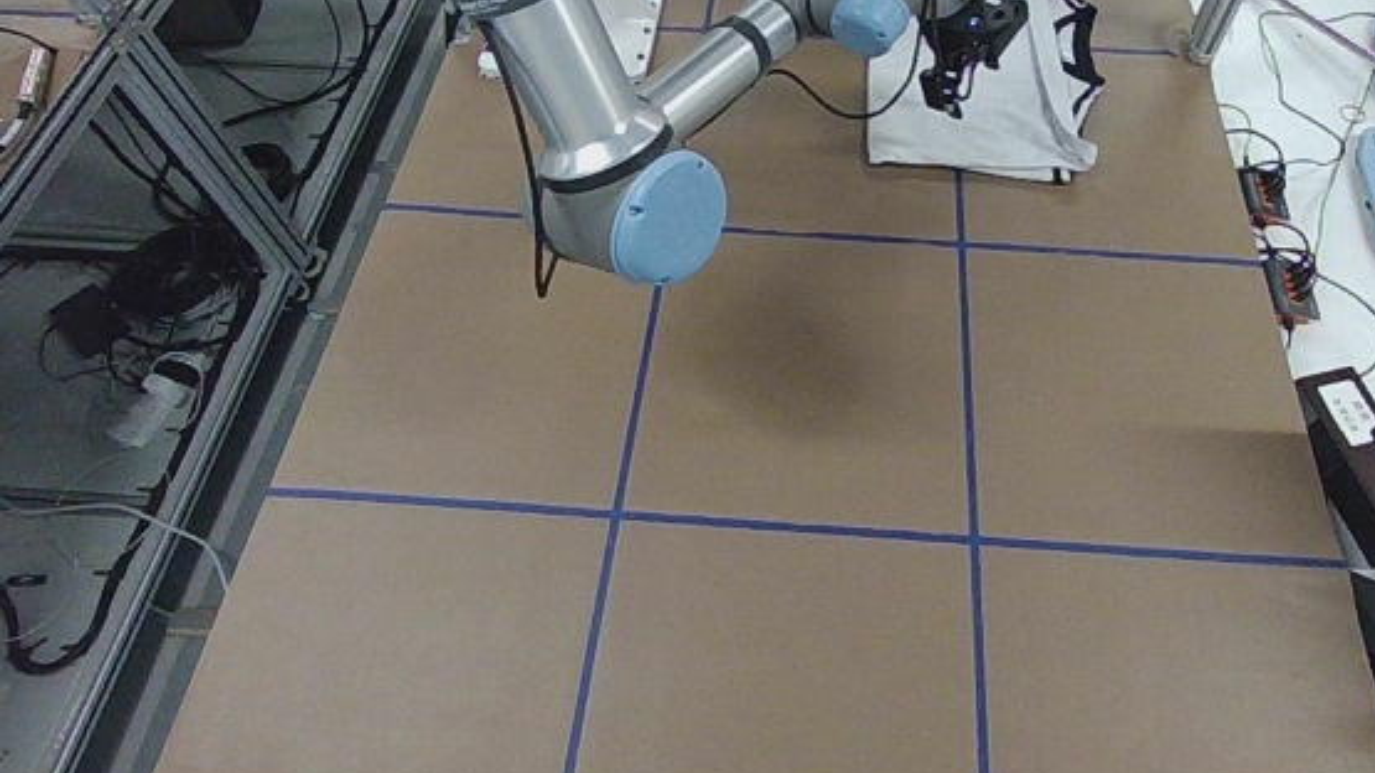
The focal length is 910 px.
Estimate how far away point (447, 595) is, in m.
0.973
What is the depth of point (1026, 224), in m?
1.259
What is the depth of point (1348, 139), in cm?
148.6
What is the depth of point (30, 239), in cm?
210.8
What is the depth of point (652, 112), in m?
0.761
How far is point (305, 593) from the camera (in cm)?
97.6
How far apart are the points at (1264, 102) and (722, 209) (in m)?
1.156
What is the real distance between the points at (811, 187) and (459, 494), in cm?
60.5
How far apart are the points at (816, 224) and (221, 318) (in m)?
1.488
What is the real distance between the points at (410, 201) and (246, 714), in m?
0.644
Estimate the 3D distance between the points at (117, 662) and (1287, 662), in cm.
189.3
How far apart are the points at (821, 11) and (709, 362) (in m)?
0.441
